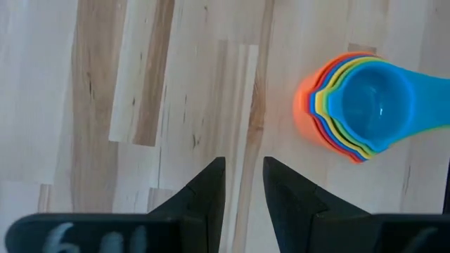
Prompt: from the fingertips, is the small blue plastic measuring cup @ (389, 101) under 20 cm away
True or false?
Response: True.

